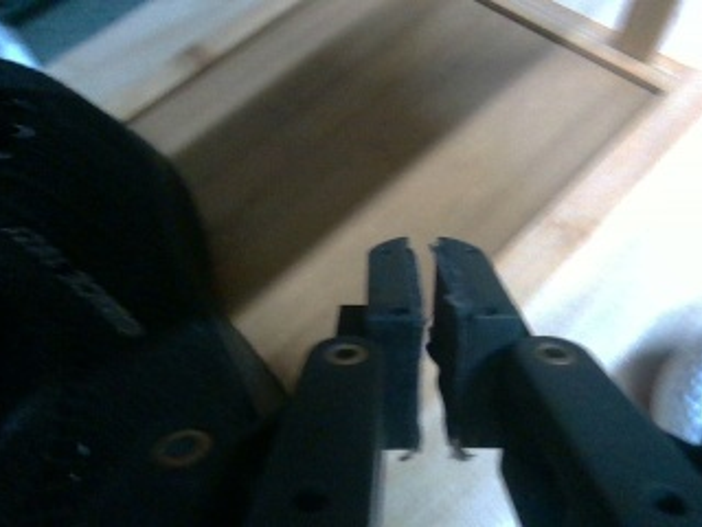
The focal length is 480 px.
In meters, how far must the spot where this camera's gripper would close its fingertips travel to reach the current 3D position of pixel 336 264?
0.092

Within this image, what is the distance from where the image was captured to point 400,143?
0.734 feet

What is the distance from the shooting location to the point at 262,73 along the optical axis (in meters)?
0.259

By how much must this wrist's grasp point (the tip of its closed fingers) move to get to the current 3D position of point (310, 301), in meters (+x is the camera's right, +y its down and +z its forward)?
(-0.032, 0.008, 0.084)

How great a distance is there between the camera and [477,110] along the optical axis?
0.225 m

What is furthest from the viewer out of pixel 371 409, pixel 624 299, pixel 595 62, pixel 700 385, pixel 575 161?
pixel 595 62

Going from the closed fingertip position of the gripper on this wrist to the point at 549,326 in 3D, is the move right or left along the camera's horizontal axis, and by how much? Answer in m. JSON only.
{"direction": "right", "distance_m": 0.060}

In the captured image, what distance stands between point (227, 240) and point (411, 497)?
0.130 metres

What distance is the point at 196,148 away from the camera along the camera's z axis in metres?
0.244

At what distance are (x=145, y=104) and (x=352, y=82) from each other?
0.367 ft

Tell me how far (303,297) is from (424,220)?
0.061m

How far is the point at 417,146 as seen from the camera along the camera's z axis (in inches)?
8.73

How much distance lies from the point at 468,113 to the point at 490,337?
0.174 meters

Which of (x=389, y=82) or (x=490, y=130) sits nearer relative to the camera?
(x=490, y=130)

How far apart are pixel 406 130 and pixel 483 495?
0.159m

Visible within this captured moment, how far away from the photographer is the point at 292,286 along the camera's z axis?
20.1 cm

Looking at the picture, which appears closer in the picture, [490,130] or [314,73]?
[490,130]

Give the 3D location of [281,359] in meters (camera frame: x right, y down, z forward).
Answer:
(-0.027, 0.037, 0.188)

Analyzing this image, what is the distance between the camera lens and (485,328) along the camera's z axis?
3.00 inches

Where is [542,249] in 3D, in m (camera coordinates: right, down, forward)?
(0.078, -0.006, 0.189)

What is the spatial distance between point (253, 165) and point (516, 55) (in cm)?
14.3

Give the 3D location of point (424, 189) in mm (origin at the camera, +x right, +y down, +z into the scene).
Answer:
(33, -33, 211)

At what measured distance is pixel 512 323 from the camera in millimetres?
76

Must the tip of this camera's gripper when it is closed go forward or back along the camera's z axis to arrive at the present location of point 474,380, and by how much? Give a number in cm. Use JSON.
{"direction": "back", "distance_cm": 3.4}

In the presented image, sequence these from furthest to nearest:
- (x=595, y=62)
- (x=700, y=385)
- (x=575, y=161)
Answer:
1. (x=595, y=62)
2. (x=575, y=161)
3. (x=700, y=385)

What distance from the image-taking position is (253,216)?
22.0 cm

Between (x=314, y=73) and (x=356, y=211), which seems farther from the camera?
(x=314, y=73)
